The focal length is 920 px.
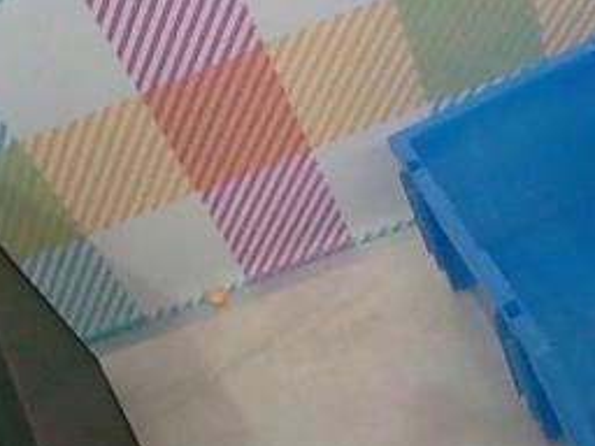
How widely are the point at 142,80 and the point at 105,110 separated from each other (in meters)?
0.033

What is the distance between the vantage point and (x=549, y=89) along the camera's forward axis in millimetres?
567

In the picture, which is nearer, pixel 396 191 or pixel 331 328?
pixel 331 328

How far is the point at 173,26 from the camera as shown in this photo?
1.927 feet

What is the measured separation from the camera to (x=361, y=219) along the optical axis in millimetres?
697

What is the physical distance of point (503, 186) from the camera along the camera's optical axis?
0.599 meters

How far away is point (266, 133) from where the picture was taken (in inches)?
25.25

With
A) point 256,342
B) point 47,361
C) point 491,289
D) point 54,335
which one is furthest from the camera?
point 256,342

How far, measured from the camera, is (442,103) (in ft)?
2.106

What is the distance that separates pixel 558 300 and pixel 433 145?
0.417ft

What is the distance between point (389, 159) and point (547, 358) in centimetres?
27.7

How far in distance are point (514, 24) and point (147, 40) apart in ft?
0.787

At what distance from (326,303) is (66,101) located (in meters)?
0.220

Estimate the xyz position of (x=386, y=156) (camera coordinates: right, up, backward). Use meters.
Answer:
(0.065, 0.047, -0.665)

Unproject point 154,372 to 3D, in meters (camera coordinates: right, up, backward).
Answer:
(-0.102, -0.108, -0.661)

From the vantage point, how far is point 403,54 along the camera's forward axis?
0.616 meters

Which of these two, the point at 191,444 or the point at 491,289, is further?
the point at 191,444

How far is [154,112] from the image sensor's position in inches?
24.48

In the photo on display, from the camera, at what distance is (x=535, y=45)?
2.043ft

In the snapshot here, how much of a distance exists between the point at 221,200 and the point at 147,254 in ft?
0.237

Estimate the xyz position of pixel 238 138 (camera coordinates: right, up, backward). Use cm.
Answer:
(-4.0, 5.8, -64.2)

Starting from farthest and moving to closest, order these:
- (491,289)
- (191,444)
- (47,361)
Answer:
(191,444) > (47,361) > (491,289)

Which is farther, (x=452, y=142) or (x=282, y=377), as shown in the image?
(x=282, y=377)
